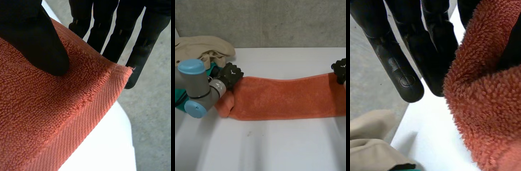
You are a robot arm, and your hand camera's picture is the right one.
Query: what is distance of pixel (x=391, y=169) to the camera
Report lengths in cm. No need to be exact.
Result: 22 centimeters
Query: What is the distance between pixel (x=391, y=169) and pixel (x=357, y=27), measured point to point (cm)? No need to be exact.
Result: 42 centimeters
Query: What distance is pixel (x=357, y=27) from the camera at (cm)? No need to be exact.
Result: 53 centimeters
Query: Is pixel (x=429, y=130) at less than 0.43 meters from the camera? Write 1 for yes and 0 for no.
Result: 1
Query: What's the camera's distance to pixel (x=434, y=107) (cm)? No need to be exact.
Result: 36 centimeters
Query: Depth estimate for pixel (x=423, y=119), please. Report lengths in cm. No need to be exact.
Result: 38 centimeters
